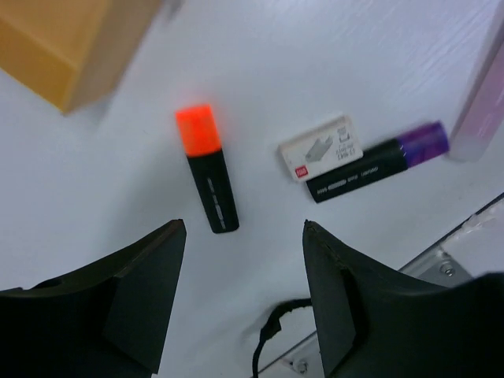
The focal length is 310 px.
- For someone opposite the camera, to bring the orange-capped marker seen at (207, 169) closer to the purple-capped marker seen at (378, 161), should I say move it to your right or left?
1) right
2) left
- 2)
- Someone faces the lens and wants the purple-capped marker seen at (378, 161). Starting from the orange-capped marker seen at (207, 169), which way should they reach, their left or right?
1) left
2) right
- 1)
